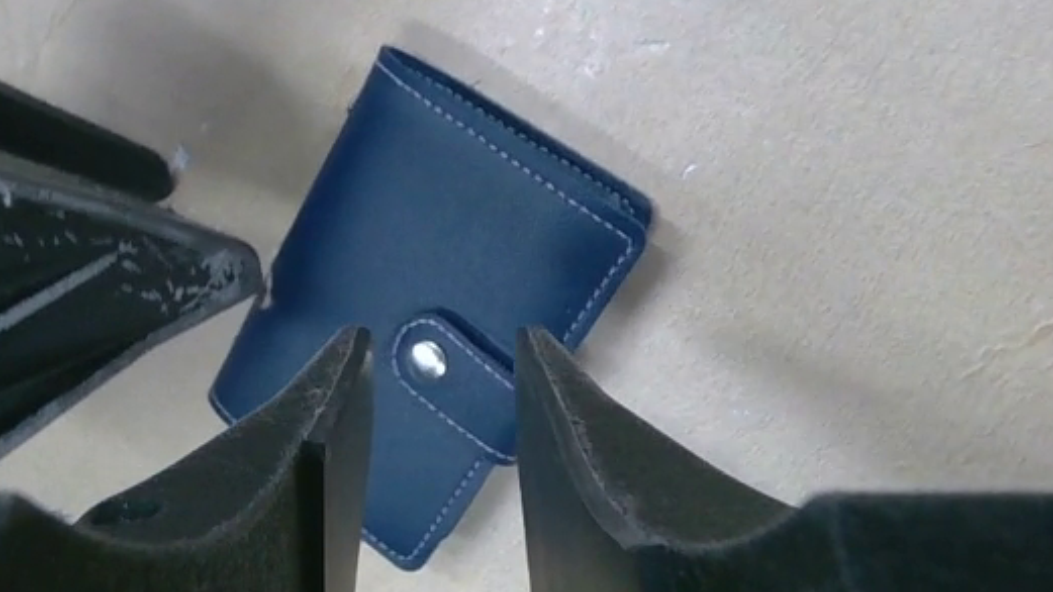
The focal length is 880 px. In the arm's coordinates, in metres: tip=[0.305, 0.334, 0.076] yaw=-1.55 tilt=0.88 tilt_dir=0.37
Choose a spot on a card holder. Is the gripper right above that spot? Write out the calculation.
Card holder: pixel (467, 235)
Going straight down, the gripper lands at: (530, 305)
Gap right in the image ≈ -0.014 m
Gap up in the image ≈ 0.015 m
Image right, in the arm's axes = (cos(yaw), sin(yaw)) = (cos(-1.55), sin(-1.55)) = (0.021, -1.000)
Image up, in the arm's axes = (-sin(yaw), cos(yaw)) = (1.000, 0.021)
Move = gap right · image right + gap up · image up = -0.014 · (0.021, -1.000) + 0.015 · (1.000, 0.021) = (0.015, 0.014) m
New position = tip + move = (0.305, 0.334) + (0.015, 0.014) = (0.320, 0.348) m
Distance to move = √(0.015² + 0.014²) = 0.021 m
Lined up (within 0.02 m)? 0.021 ≥ 0.02, so no
